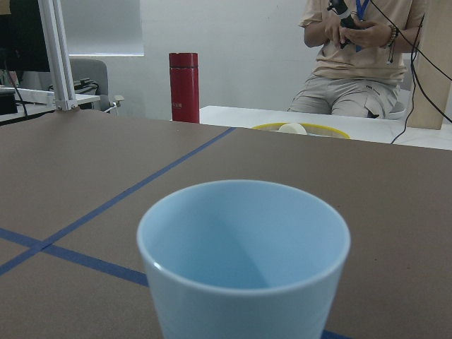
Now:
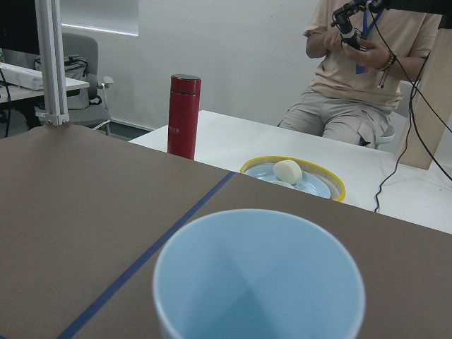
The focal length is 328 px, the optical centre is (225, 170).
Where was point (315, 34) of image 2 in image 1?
[312, 23]
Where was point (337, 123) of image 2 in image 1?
[344, 102]
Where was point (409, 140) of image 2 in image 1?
[415, 101]
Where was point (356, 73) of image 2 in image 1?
[356, 51]
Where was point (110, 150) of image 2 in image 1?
[116, 122]
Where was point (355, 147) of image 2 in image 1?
[363, 119]
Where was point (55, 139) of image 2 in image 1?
[65, 119]
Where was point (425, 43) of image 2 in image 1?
[421, 11]
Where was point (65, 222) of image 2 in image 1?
[73, 165]
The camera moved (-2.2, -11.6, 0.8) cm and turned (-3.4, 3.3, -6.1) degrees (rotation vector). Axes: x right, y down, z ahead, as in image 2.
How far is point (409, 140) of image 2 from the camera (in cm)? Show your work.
In image 1: (415, 101)
Lens distortion: small
Corrected for the turn = (415, 101) rotated by (3.4, -3.3, 6.1) degrees = (400, 102)
Shift in y = 102 - 140 = -38 px
Pixels from centre = 102 - 170 = -68 px
Depth = (focal length × move down - pixels from centre × move ahead) / shift = (328 × (-11.6) - (-68) × 0.8) / (-38) = (-3804.8 - (-54.4)) / (-38) = -3750.4 / (-38) = 98.7 cm
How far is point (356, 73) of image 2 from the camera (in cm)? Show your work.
In image 1: (356, 51)
Lens distortion: small
Corrected for the turn = (356, 51) rotated by (3.4, -3.3, 6.1) degrees = (350, 45)
Shift in y = 45 - 73 = -28 px
Pixels from centre = 45 - 170 = -125 px
Depth = (focal length × move down - pixels from centre × move ahead) / shift = (328 × (-11.6) - (-125) × 0.8) / (-28) = (-3804.8 - (-100)) / (-28) = -3704.8 / (-28) = 132.3 cm
